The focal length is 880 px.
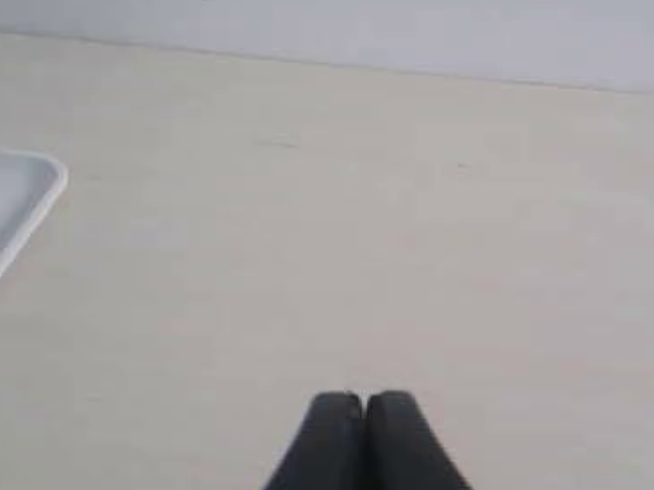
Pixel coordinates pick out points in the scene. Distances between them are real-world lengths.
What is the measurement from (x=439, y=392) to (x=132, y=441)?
131 millimetres

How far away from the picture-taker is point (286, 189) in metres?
0.523

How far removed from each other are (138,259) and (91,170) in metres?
0.098

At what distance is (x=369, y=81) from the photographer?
668mm

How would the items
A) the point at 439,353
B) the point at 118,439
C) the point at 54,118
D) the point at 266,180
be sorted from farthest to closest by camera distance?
1. the point at 54,118
2. the point at 266,180
3. the point at 439,353
4. the point at 118,439

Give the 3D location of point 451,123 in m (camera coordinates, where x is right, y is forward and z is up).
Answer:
(0.088, 0.616, 0.086)

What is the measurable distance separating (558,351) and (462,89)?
300 mm

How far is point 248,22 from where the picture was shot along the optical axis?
67.5cm

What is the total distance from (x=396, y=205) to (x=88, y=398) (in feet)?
0.720

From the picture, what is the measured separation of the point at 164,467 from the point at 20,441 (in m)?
0.057

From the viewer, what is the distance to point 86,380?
380 mm

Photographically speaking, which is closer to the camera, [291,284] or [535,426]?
[535,426]

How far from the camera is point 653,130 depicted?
0.632 metres

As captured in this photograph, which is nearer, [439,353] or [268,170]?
[439,353]

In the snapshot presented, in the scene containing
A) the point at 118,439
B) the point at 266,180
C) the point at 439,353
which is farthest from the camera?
the point at 266,180

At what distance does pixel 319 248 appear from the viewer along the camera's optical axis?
1.557 feet

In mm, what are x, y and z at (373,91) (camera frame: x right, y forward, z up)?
(35, 649, 114)

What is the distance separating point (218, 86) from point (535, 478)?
38.8cm

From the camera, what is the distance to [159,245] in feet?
1.531

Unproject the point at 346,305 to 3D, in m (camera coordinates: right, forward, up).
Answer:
(0.010, 0.434, -0.030)

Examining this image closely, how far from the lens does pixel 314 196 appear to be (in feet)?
1.698

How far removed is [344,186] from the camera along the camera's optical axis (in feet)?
1.745

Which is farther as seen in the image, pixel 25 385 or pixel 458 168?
pixel 458 168
